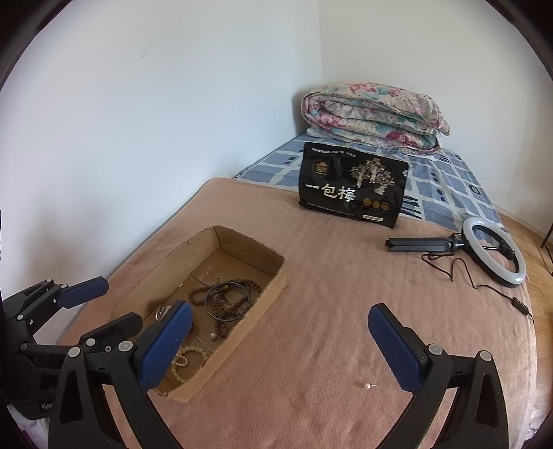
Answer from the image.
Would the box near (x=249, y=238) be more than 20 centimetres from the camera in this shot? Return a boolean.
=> true
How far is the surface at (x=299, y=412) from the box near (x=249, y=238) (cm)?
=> Around 26.8 centimetres.
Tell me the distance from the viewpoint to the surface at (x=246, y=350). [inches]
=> The camera is 10.5 inches from the surface at (x=246, y=350).
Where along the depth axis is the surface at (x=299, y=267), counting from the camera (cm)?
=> About 37.1 centimetres.
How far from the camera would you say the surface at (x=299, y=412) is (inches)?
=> The surface at (x=299, y=412) sits about 7.7 inches away.
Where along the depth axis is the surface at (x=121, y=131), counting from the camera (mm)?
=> 320 millimetres.
